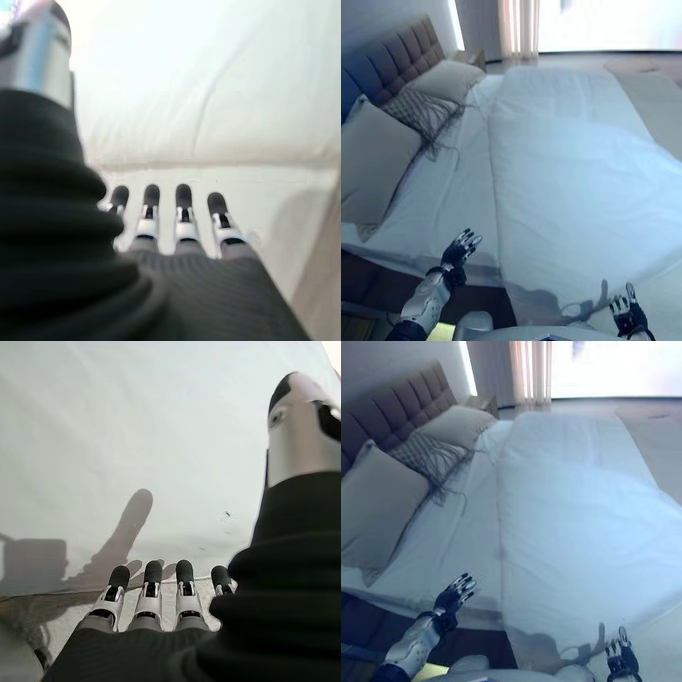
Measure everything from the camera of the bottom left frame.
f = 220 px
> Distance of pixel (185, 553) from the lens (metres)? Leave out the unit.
0.184
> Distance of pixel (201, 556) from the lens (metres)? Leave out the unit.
0.190
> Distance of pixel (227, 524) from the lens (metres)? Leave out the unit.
0.195
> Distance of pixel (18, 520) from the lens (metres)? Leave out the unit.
0.141
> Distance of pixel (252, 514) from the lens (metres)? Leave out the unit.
0.208
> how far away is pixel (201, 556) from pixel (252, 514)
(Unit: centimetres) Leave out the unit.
6.4
